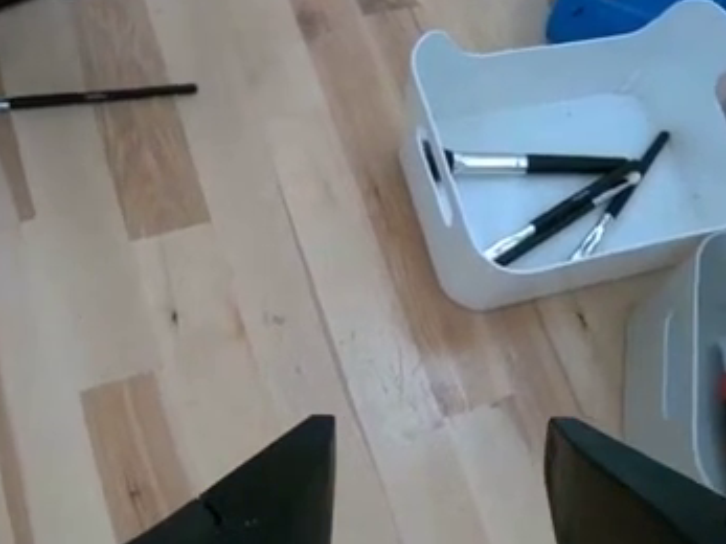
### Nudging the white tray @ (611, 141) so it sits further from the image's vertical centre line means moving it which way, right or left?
right

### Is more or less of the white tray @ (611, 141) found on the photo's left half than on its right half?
less

